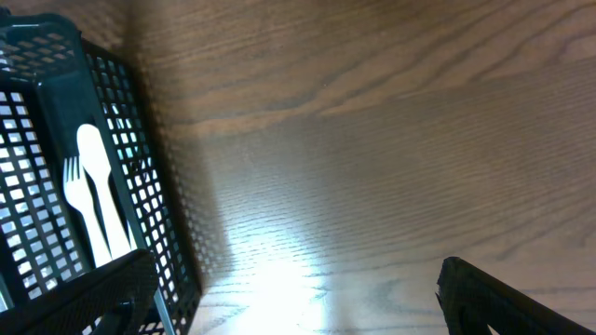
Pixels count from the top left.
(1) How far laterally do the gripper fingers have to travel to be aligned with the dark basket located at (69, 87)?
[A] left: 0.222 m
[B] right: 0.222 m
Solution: [A] left: 0.222 m
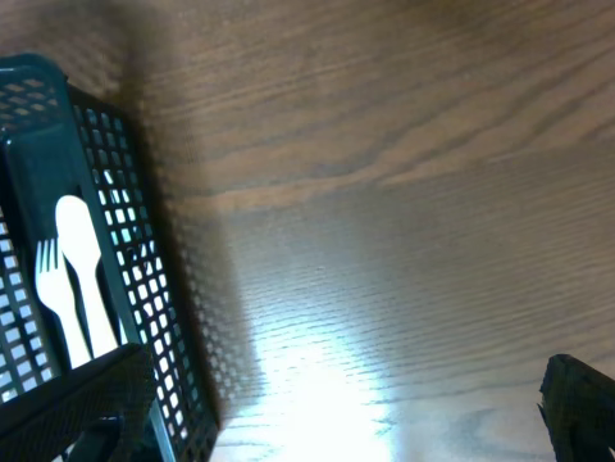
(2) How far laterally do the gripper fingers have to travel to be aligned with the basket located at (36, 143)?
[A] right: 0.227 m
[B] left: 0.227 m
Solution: [B] left: 0.227 m
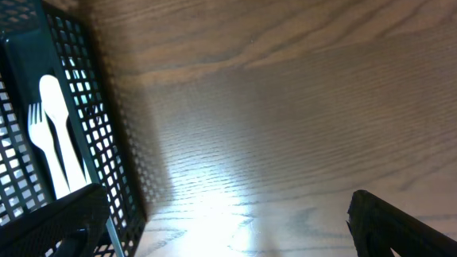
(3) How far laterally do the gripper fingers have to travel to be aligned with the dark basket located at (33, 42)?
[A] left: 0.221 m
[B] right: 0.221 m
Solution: [A] left: 0.221 m
